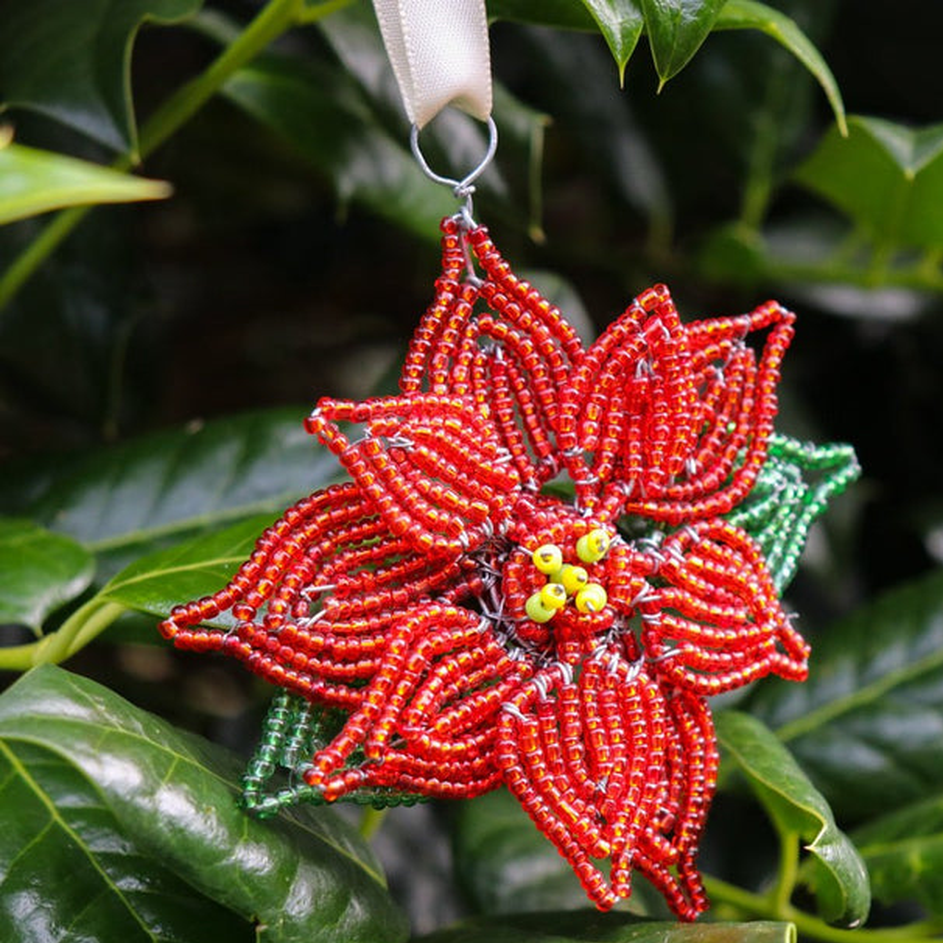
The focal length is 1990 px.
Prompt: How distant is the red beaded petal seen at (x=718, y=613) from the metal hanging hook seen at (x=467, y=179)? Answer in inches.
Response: 3.1

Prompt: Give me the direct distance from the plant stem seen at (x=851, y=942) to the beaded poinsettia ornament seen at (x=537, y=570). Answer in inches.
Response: 3.5

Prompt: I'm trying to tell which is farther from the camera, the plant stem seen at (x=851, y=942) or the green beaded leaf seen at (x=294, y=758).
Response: plant stem

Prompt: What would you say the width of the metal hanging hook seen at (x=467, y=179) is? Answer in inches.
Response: 0.4

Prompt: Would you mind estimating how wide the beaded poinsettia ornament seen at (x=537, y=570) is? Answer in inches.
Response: 4.1

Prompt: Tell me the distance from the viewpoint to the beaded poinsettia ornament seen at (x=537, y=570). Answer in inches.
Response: 11.5

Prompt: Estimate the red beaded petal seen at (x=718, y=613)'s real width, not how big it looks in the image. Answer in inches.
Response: 1.0

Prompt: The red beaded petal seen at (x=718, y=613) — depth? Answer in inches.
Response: 12.1

